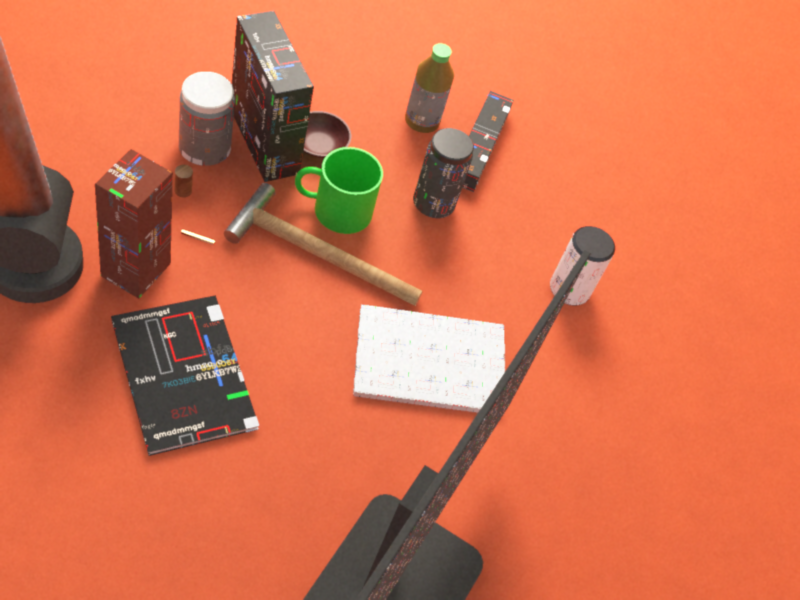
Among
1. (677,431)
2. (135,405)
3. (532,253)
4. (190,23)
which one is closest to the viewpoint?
(135,405)

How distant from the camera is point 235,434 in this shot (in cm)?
149.9

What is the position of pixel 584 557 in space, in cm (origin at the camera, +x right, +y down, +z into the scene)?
(24.5, 34.2, 149.1)

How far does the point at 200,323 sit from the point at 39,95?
0.498 metres

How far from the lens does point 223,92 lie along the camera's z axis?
1.664 metres

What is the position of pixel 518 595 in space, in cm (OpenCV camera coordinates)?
(15.3, 38.1, 144.4)

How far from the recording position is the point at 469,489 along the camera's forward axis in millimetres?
1517

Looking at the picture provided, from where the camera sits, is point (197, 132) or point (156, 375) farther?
point (197, 132)

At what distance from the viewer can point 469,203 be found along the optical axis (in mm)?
1805

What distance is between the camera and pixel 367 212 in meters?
1.701

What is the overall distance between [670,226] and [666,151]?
16.9 cm

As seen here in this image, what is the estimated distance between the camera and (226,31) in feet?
6.314

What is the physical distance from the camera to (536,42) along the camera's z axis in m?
2.053

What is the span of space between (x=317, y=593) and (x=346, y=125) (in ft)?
2.538

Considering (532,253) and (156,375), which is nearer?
(156,375)

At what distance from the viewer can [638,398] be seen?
1.651 meters

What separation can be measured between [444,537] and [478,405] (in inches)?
8.14
